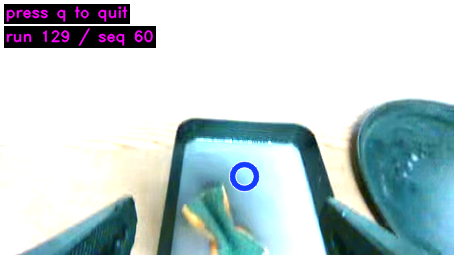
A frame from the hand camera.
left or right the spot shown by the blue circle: right
